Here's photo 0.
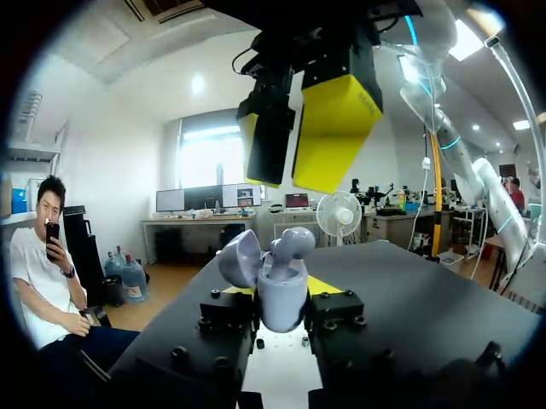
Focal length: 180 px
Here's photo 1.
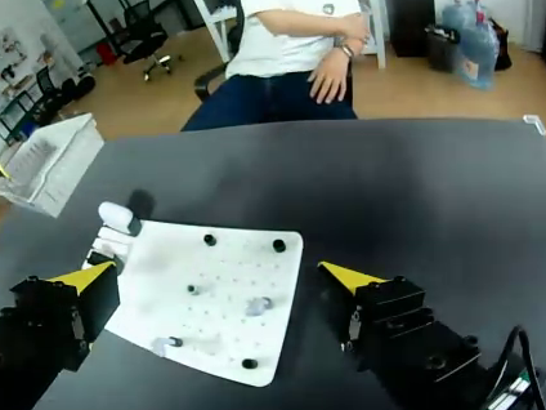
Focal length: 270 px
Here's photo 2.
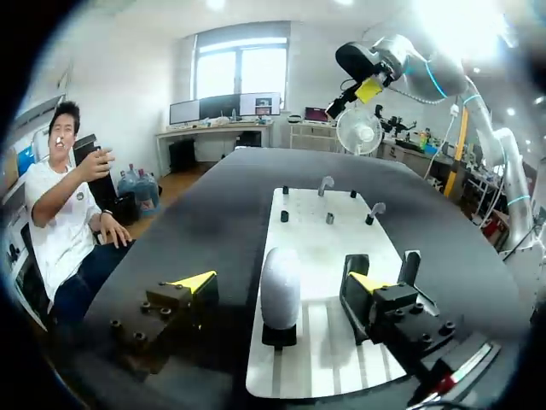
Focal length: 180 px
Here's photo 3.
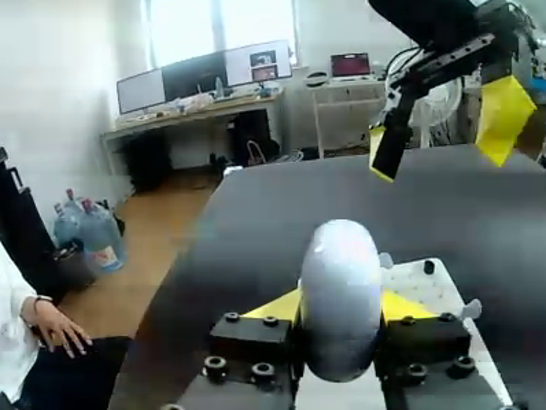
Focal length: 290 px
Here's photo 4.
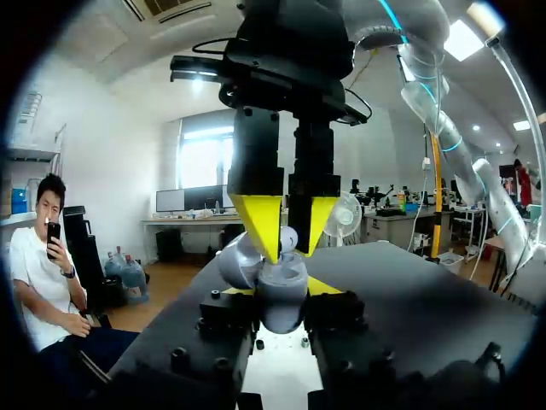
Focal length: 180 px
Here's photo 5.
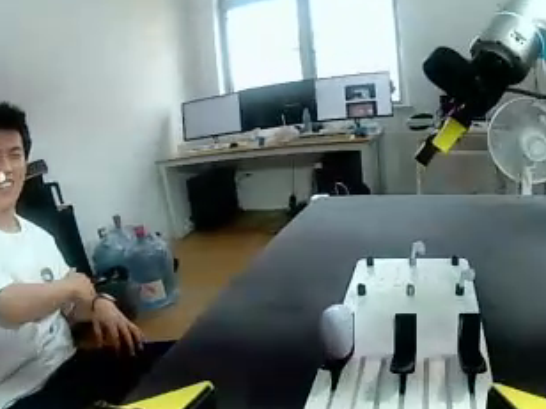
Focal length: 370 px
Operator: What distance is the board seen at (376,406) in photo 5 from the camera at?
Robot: 0.26m
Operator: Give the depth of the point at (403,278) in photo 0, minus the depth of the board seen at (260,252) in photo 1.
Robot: 0.05m
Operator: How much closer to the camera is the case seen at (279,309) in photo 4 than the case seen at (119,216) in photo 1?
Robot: 0.23m
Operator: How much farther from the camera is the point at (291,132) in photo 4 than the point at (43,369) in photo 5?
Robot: 2.07m
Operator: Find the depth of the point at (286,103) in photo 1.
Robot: 0.82m
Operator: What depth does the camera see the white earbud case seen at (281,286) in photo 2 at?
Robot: 0.09m
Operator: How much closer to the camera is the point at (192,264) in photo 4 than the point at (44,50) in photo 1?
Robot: 0.38m
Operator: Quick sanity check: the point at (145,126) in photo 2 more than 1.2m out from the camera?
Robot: Yes
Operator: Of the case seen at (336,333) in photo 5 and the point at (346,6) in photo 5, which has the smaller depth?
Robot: The case seen at (336,333) in photo 5
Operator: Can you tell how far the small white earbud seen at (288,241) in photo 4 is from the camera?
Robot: 0.10m
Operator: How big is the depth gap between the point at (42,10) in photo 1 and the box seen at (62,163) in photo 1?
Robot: 2.04m
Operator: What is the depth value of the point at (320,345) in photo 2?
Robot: 0.10m
